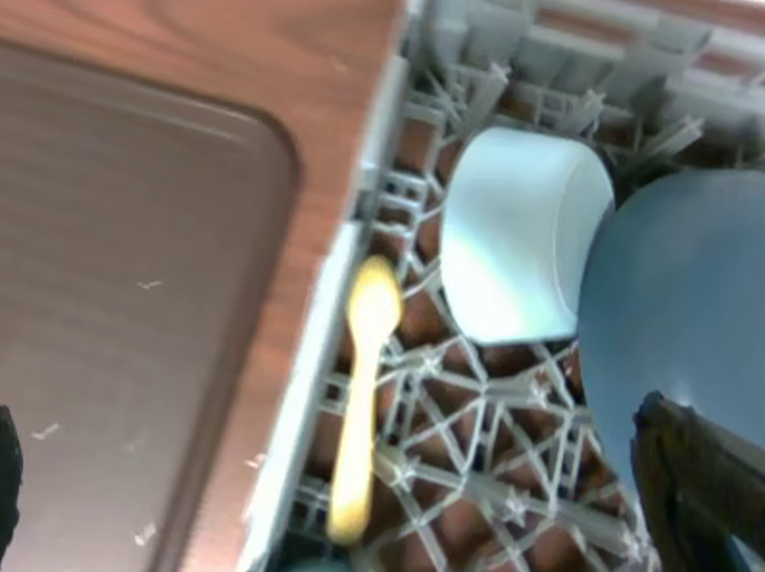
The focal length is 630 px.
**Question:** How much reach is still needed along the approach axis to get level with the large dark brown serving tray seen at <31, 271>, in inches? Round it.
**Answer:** The large dark brown serving tray seen at <31, 271>: 11 inches.

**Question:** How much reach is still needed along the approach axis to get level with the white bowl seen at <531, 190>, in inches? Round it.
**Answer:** The white bowl seen at <531, 190>: 8 inches.

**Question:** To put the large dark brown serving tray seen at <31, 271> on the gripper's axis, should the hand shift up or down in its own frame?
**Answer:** In the gripper frame, pointing straight at the large dark brown serving tray seen at <31, 271> requires the gripper to move down.

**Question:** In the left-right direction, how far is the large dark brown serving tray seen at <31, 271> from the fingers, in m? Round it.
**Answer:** From here, 0.18 metres to the left.

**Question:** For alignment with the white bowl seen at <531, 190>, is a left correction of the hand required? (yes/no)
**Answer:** No.

